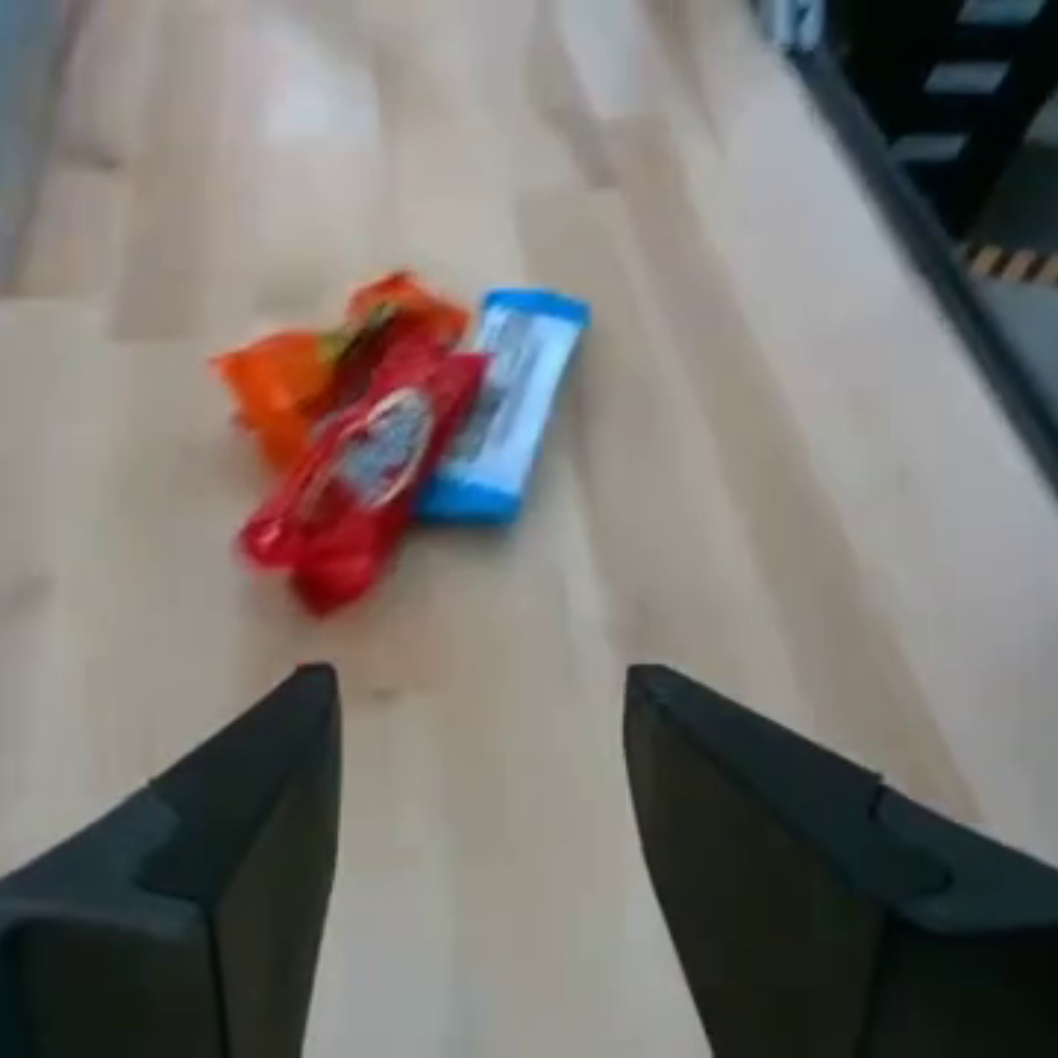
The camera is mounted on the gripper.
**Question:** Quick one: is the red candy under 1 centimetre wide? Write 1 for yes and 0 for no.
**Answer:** 0

